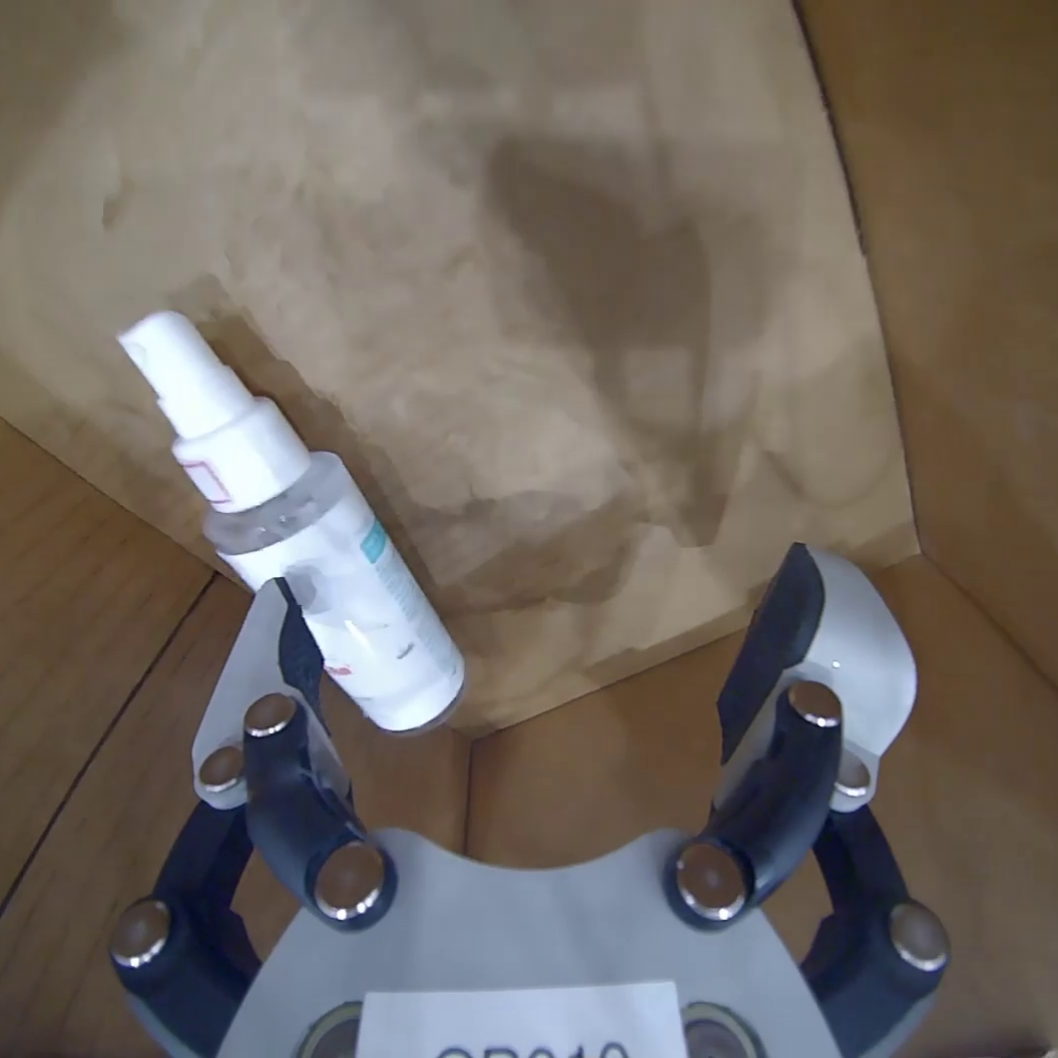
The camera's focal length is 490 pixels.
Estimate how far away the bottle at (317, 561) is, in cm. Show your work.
Actual span ≈ 13.1 cm
Endpoints: (145, 318), (433, 724)
Apparent span = √((433 - 145)² + (724 - 318)²) = 498 px
Distance from the camera = focal length · actual span / apparent span = 490 · 13.1 / 498 = 12.9 cm
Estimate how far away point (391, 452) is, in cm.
14.6
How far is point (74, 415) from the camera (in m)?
0.132
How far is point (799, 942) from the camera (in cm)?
12.7
